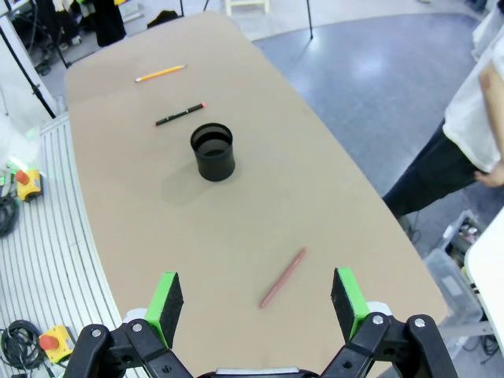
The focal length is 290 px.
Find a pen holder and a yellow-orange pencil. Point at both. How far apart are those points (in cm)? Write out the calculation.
Pen holder: pixel (213, 138), depth ~ 58.3 cm
Yellow-orange pencil: pixel (177, 67), depth ~ 76.3 cm
Gap in the image plane ~ 29.4 cm
Depth gap = 76.3 - 58.3 = 18.0 cm
Total distance = sqrt(gap in the image plane**2 + depth gap**2) = sqrt(29.4**2 + 18.0**2) = 34.5 cm
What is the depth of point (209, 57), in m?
0.783
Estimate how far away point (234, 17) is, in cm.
245.3
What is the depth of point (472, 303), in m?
1.220
